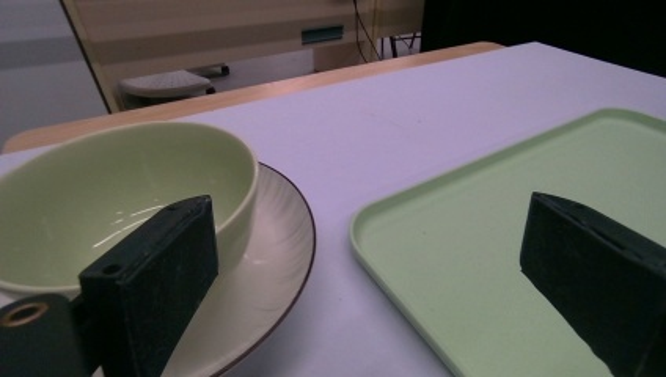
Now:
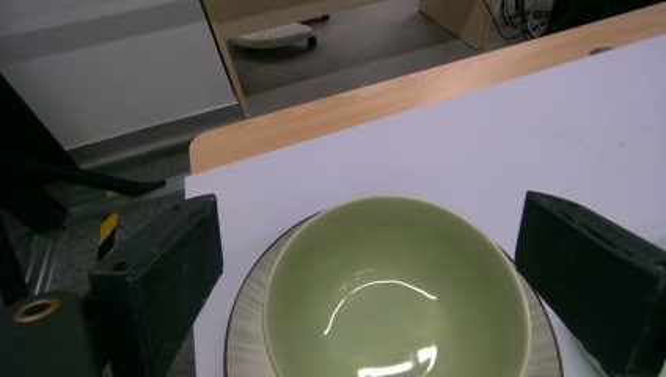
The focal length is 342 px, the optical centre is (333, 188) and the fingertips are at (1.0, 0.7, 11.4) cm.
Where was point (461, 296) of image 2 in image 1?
[218, 197]
